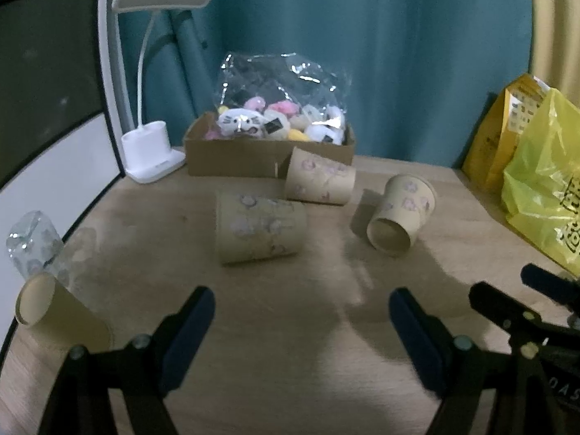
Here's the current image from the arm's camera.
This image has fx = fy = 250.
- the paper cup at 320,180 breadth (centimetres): 6
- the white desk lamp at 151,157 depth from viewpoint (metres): 0.37
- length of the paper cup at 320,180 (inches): 3
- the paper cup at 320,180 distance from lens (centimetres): 30
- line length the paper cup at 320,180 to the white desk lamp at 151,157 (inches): 12
